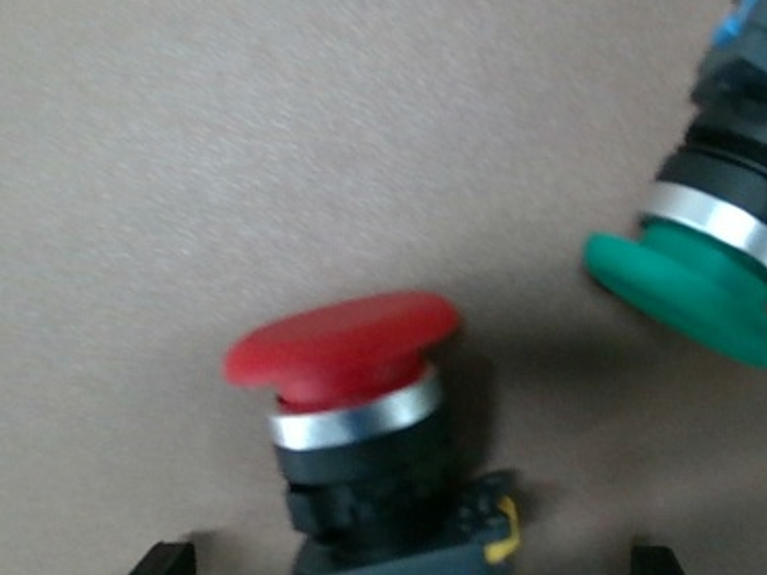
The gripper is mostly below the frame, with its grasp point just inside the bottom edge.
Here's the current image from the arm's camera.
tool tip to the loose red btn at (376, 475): 4.8 cm
